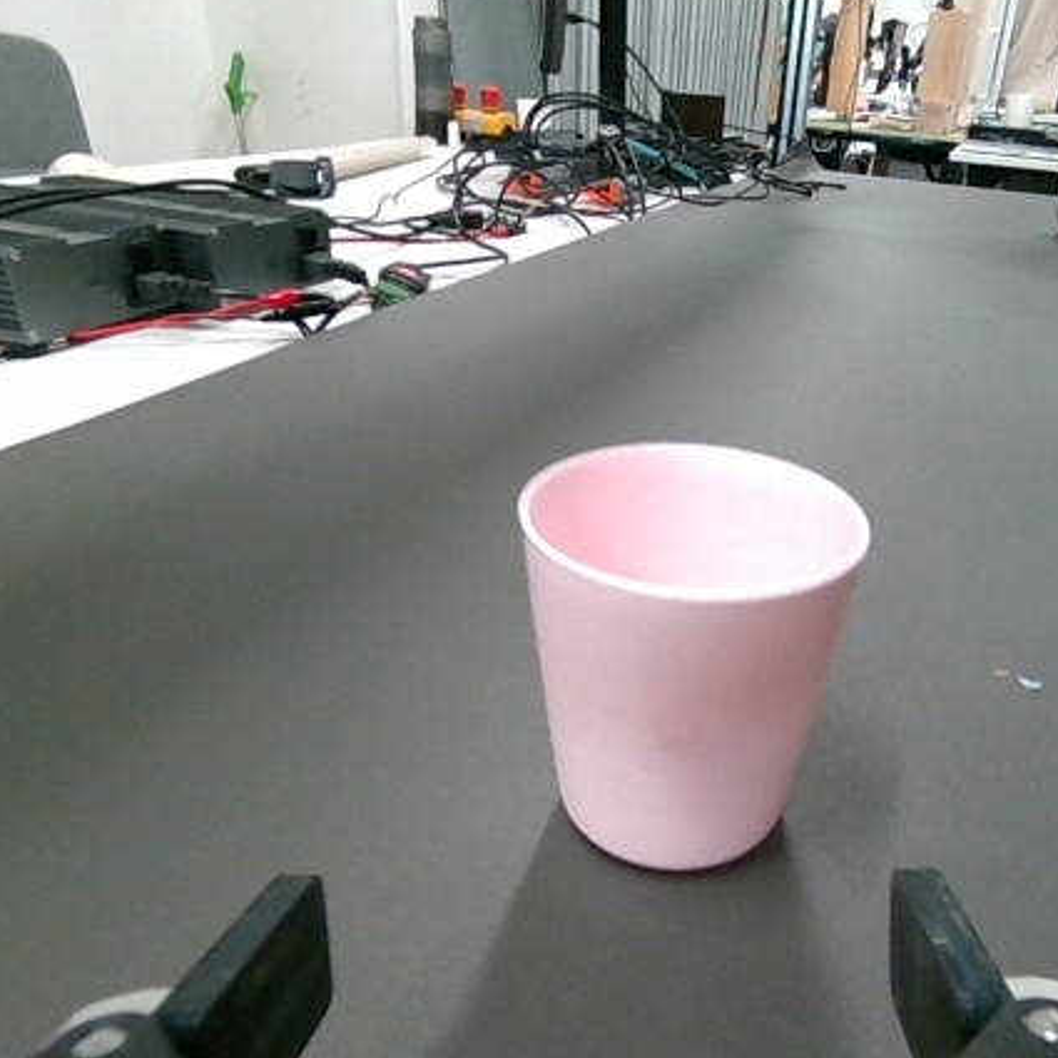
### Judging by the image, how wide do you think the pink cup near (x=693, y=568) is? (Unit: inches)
Approximately 2.6 in.

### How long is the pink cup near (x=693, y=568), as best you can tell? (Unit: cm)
About 10.1 cm, I think.

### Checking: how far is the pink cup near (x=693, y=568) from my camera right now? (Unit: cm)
Approximately 25.0 cm.

